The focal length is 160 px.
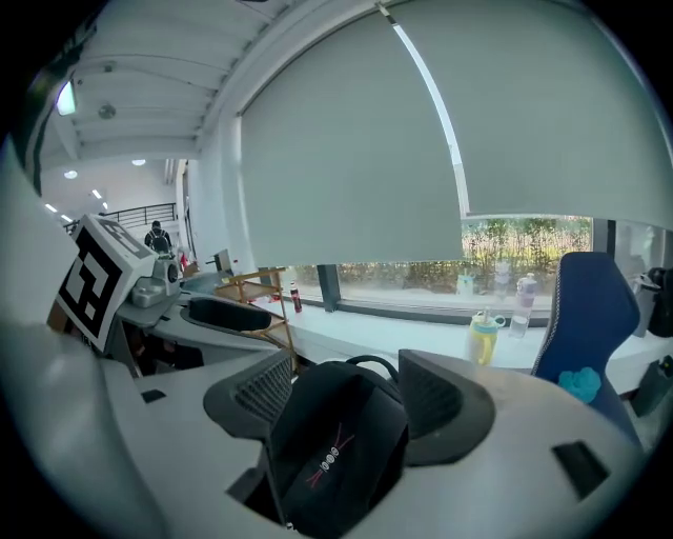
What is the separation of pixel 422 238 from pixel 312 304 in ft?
3.287

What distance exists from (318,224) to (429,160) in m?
0.724

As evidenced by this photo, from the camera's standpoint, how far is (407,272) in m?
1.018

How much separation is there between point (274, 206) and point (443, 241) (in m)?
1.221

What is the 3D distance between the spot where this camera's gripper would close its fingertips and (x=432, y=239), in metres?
0.728

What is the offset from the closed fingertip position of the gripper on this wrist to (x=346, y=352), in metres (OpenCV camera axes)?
(0.045, 0.390, 0.695)

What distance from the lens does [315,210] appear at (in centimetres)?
99.6

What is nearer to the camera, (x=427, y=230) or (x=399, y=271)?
(x=427, y=230)

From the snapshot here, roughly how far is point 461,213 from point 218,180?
224.5 cm

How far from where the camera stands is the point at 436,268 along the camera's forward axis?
91.5cm

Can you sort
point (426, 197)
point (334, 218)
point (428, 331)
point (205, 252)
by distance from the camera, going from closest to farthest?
1. point (426, 197)
2. point (428, 331)
3. point (334, 218)
4. point (205, 252)

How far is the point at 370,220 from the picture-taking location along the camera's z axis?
0.812m

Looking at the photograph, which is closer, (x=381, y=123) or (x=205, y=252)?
(x=381, y=123)

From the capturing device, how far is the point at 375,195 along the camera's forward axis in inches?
30.17

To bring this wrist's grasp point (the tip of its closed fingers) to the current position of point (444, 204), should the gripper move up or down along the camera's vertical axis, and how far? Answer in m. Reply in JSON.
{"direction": "up", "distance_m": 0.338}

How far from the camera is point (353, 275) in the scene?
4.153ft

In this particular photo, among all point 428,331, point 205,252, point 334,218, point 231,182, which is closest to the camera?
point 428,331

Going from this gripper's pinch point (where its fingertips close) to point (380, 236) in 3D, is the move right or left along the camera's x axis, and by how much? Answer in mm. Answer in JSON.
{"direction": "right", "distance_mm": 217}

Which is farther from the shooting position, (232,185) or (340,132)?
(232,185)

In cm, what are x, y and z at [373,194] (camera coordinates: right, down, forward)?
(17.7, -38.9, 77.0)

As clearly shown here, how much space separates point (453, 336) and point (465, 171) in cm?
76.5

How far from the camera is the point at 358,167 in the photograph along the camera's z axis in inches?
30.80

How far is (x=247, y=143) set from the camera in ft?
4.279

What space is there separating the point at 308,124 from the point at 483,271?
1.478 meters

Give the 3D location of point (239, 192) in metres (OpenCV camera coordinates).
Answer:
(-1.124, -0.869, 1.519)

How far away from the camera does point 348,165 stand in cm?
81.0

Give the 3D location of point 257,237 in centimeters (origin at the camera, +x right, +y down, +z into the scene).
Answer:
(-81.0, -31.7, 145.6)
